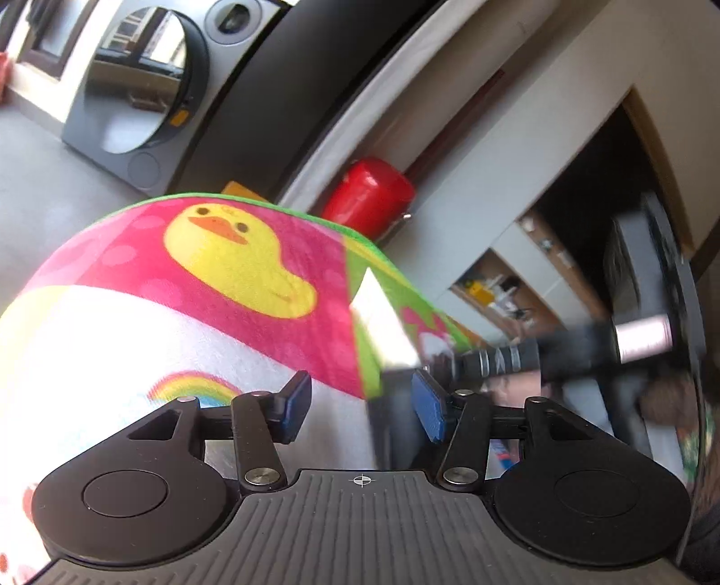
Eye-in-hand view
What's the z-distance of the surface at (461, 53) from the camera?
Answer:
40.3 inches
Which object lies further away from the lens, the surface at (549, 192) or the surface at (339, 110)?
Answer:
the surface at (549, 192)
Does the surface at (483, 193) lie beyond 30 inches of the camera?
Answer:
yes
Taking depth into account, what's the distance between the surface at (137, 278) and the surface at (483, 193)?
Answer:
65.3 inches
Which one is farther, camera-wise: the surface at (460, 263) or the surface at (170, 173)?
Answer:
the surface at (460, 263)
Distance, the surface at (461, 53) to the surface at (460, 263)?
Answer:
42.5 inches
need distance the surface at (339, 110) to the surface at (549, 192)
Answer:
51.8 inches
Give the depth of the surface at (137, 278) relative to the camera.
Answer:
6.1 inches
